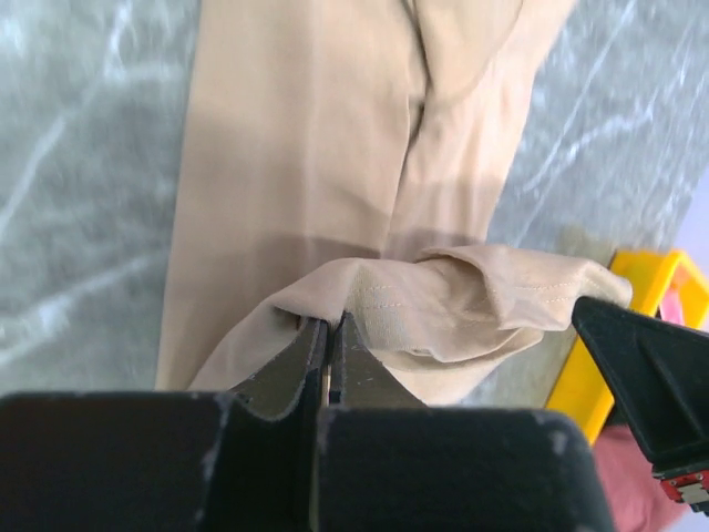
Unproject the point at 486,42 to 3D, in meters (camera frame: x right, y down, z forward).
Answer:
(0.070, -0.118, 0.224)

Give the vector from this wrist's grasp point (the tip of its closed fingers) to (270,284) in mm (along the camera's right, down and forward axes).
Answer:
(-36, -10, 74)

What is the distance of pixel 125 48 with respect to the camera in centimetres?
15.7

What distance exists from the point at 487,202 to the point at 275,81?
6.69 inches

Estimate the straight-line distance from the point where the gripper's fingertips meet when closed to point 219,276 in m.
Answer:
0.084

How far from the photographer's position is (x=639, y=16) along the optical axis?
361 millimetres

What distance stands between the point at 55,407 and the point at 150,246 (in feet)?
0.541

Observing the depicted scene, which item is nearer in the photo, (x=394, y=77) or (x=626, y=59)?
(x=394, y=77)

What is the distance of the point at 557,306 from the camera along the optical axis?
194 millimetres

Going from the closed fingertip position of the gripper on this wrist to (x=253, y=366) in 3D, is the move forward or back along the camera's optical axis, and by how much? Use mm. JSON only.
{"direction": "forward", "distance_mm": 25}

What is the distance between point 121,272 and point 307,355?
0.119 metres

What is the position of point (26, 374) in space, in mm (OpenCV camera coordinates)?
(-130, 42, 171)

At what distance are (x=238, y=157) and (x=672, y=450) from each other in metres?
0.234

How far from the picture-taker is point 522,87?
10.52 inches

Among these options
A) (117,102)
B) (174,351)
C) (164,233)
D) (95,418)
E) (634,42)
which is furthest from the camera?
(634,42)

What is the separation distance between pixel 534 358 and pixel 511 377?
0.129 feet

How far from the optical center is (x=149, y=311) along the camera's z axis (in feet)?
0.632

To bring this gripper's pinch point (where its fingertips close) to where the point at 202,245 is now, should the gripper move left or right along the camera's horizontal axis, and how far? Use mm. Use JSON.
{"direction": "left", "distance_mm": 63}

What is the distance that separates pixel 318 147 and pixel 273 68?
4.3 cm

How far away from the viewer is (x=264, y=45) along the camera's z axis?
186 millimetres

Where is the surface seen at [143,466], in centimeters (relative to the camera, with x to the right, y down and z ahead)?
(-1.5, 1.4, 3.1)

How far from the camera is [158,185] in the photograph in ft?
0.586

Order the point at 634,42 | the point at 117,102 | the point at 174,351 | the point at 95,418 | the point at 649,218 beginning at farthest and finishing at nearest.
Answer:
the point at 649,218 → the point at 634,42 → the point at 174,351 → the point at 117,102 → the point at 95,418

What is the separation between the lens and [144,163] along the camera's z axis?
0.566ft

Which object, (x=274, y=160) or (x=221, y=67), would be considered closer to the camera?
(x=221, y=67)

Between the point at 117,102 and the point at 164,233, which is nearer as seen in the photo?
the point at 117,102

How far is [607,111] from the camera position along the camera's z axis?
380 mm
